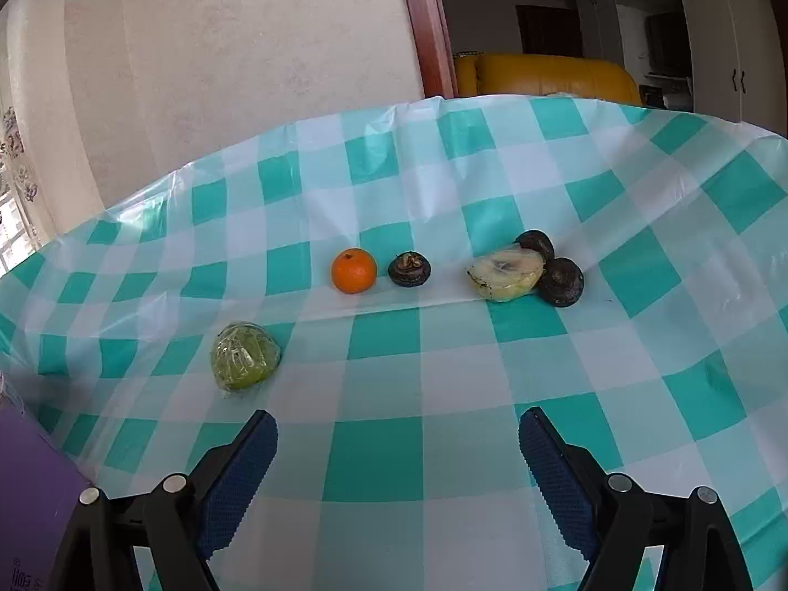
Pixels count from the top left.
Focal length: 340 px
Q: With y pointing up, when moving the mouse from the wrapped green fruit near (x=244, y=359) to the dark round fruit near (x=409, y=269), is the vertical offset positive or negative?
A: Positive
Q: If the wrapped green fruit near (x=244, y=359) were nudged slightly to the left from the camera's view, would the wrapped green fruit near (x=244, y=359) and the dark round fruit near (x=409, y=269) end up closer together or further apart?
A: Further apart
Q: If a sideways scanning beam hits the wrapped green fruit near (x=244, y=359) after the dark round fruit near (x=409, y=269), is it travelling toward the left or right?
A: Left
